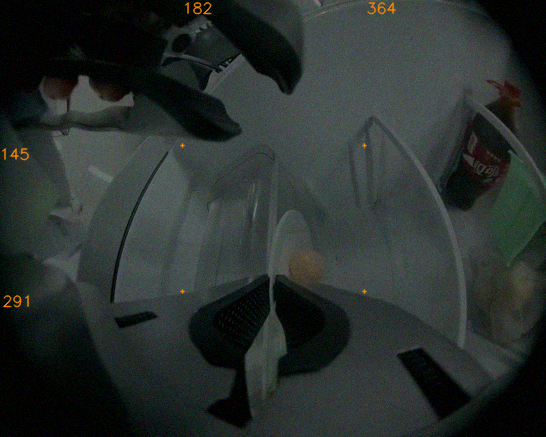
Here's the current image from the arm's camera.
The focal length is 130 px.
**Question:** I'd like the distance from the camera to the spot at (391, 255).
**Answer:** Maybe 26.1 cm.

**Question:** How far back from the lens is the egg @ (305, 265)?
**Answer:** It's 13.6 cm away.

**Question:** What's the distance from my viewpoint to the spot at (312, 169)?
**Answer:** 23.8 cm.

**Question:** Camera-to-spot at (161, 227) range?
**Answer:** 16.6 cm or so.

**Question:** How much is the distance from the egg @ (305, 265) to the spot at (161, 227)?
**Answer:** I'd say 21.8 cm.

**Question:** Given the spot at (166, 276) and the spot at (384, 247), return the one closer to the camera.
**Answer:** Should be the spot at (166, 276).

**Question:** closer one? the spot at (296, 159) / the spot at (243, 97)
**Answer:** Looks like the spot at (243, 97).

